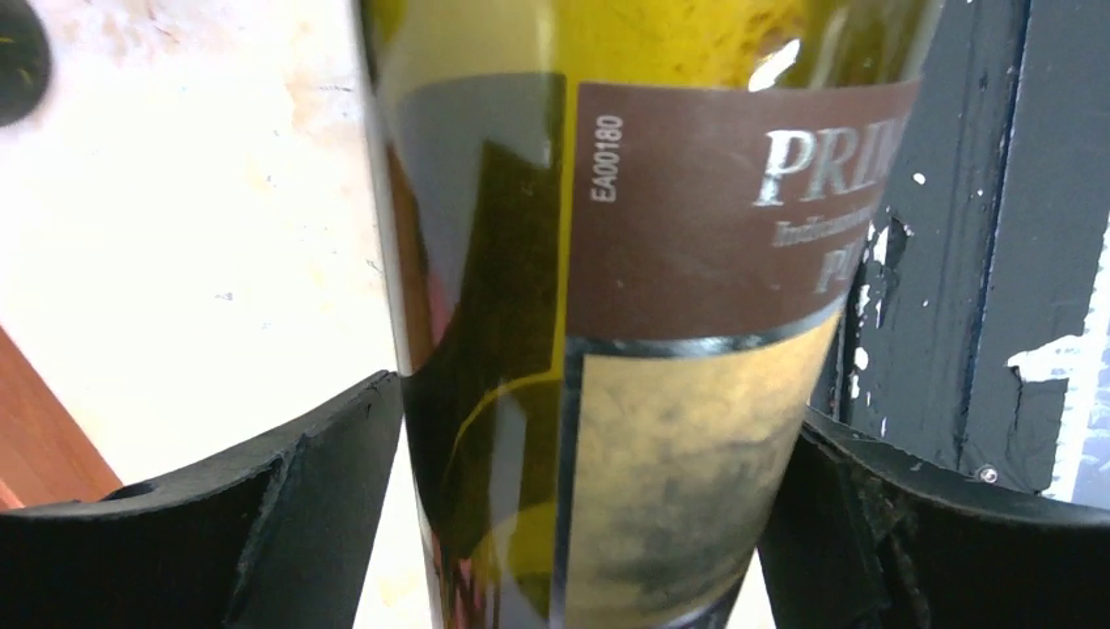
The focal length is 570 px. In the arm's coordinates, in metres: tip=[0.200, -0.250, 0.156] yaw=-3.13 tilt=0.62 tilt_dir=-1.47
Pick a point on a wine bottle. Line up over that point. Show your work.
Wine bottle: pixel (638, 147)
Spot straight below the gripper: (564, 388)
Gap right in the picture ≈ 0.013 m
Gap up in the picture ≈ 0.058 m
Picture right, in the arm's axes = (cos(yaw), sin(yaw)) = (cos(-3.13), sin(-3.13)) = (-1.000, -0.012)
Picture up, in the arm's axes = (-sin(yaw), cos(yaw)) = (0.012, -1.000)
Move = gap right × picture right + gap up × picture up = 0.013 × (-1.000, -0.012) + 0.058 × (0.012, -1.000) = (-0.012, -0.058) m
New position = tip + move = (0.200, -0.250) + (-0.012, -0.058) = (0.188, -0.308) m
Distance to move = √((-0.012)² + (-0.058)²) = 0.059 m
Lined up before the move (within 0.02 m)? 0.059 ≥ 0.02, so no
